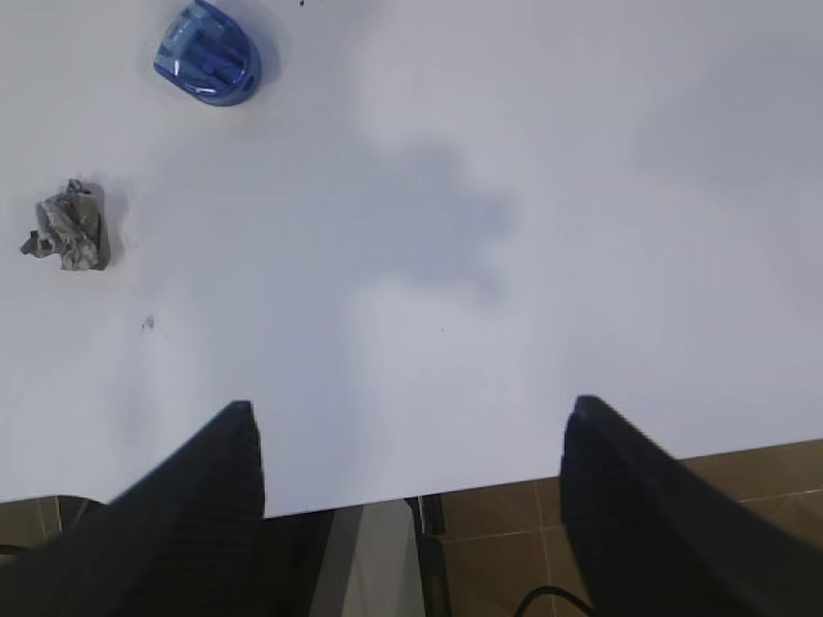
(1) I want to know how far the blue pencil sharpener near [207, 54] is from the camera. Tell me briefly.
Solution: It's about 266 millimetres away.
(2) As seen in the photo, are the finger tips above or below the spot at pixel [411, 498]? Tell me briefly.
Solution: In the photo, the finger tips are above the spot at pixel [411, 498].
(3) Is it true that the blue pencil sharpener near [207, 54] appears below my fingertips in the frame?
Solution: No.
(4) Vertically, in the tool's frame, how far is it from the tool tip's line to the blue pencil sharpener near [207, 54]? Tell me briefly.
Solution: Go 51 millimetres up.
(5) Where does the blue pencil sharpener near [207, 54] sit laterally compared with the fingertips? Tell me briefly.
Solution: Roughly 80 millimetres left for the blue pencil sharpener near [207, 54].
